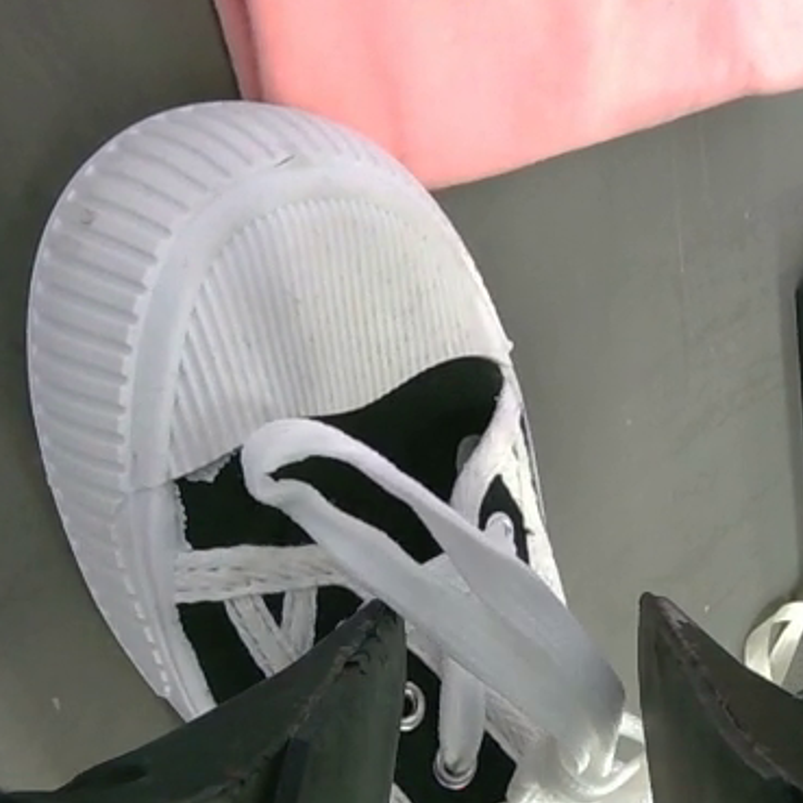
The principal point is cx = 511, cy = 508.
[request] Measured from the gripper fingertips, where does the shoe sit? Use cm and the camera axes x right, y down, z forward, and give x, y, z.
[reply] (-3.7, -3.5, -1.6)
